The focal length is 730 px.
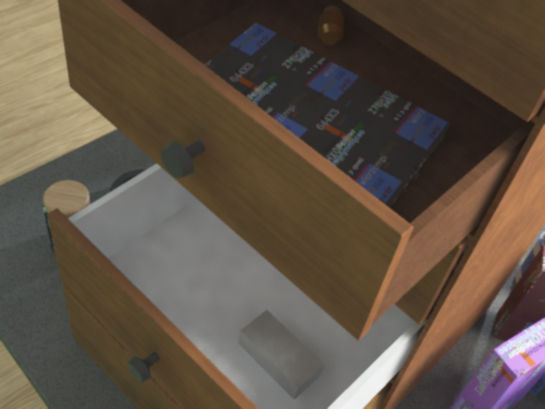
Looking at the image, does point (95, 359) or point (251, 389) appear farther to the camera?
point (95, 359)

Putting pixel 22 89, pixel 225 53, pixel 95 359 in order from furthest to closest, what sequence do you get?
pixel 22 89 → pixel 95 359 → pixel 225 53

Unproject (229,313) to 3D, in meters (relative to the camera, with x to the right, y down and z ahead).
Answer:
(-0.049, 0.125, 0.834)

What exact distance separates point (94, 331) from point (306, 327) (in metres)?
0.247

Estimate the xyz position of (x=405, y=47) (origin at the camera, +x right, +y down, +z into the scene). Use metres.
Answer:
(0.131, -0.155, 0.719)

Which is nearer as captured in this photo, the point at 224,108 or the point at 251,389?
the point at 224,108

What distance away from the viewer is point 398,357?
29.27 inches

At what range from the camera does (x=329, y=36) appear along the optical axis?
711 millimetres

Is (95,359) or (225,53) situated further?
(95,359)

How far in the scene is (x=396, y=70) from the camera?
2.342ft

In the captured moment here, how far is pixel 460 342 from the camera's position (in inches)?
39.81

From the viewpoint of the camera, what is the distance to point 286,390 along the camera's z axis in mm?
779

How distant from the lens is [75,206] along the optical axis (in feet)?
3.122

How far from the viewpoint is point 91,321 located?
835 mm

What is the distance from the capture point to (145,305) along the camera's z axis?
2.250 feet

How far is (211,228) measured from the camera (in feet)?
2.974

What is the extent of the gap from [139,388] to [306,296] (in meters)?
0.219

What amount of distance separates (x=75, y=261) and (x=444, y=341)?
441 millimetres

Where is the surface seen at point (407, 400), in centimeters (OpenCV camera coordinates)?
(17.5, 25.5, 94.7)

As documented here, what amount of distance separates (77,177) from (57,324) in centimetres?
25.5

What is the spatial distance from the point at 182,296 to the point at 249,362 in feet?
0.366

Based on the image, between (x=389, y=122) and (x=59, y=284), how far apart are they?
564 millimetres

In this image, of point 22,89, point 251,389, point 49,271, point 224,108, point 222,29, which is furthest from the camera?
point 22,89
